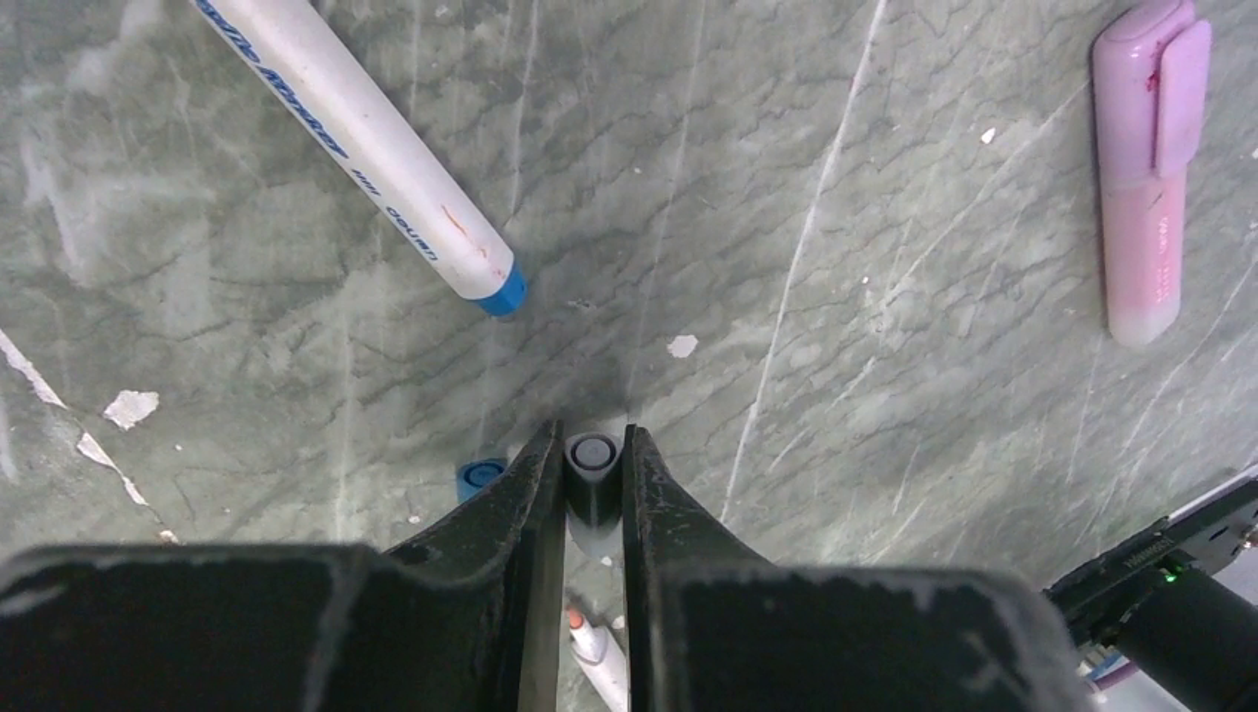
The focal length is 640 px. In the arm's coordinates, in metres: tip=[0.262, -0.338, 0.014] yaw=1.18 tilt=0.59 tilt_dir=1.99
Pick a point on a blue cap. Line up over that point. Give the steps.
Blue cap: pixel (505, 300)
Going straight down, the gripper lands at: (588, 417)
Offset right in the image: about -0.021 m
Offset up in the image: about 0.038 m
Image right, in the arm's axes = (cos(yaw), sin(yaw)) = (cos(1.18), sin(1.18)) = (0.381, 0.925)
Image up, in the arm's axes = (-sin(yaw), cos(yaw)) = (-0.925, 0.381)
Move = offset right * image right + offset up * image up = -0.021 * (0.381, 0.925) + 0.038 * (-0.925, 0.381) = (-0.043, -0.005) m
Target = tip + move = (0.262, -0.338) + (-0.043, -0.005) = (0.219, -0.343) m
Distance to move = sqrt((-0.043)^2 + (-0.005)^2) = 0.043 m
Lined up to begin with (within 0.02 m)? 0.043 >= 0.02, so no
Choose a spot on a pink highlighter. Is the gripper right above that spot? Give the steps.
Pink highlighter: pixel (1150, 52)
Going straight down, the gripper lands at: (588, 417)
Offset right in the image: about 0.142 m
Offset up in the image: about 0.080 m
Image right, in the arm's axes = (cos(yaw), sin(yaw)) = (cos(1.18), sin(1.18)) = (0.381, 0.925)
Image up, in the arm's axes = (-sin(yaw), cos(yaw)) = (-0.925, 0.381)
Move = offset right * image right + offset up * image up = 0.142 * (0.381, 0.925) + 0.080 * (-0.925, 0.381) = (-0.020, 0.162) m
Target = tip + move = (0.262, -0.338) + (-0.020, 0.162) = (0.242, -0.176) m
Distance to move = sqrt((-0.020)^2 + 0.162^2) = 0.163 m
Lined up (within 0.02 m)? 0.163 >= 0.02, so no
